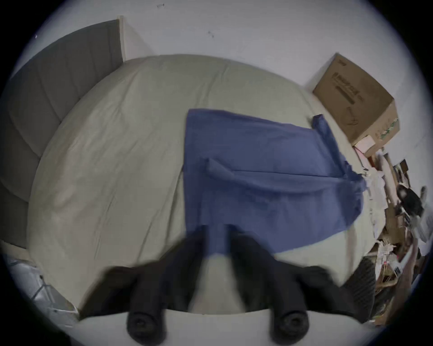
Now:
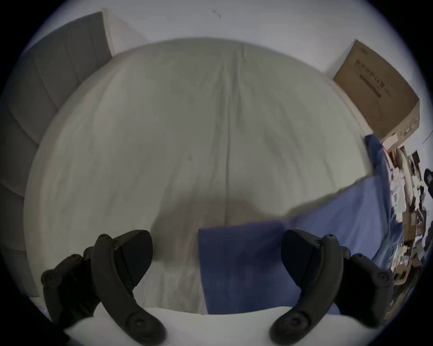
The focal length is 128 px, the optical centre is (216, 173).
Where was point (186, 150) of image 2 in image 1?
[176, 125]
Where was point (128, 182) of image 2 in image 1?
[148, 135]
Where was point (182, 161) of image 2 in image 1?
[173, 129]
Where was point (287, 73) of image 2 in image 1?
[250, 89]
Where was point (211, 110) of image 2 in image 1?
[189, 111]
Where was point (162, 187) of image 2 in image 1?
[163, 137]
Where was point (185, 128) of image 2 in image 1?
[176, 117]
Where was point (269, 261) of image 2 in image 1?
[204, 166]
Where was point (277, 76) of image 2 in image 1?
[238, 92]
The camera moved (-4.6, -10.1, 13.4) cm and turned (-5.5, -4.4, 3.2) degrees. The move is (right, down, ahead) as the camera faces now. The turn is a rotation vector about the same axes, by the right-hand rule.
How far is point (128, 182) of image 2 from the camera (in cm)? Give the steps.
Match in image 1: (148, 135)
Lens distortion: too large to triangulate
Depth by eye ≈ 9.7 cm
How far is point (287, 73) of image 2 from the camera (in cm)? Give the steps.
Match in image 1: (250, 89)
Lens distortion: too large to triangulate
Depth by eye ≈ 23.4 cm
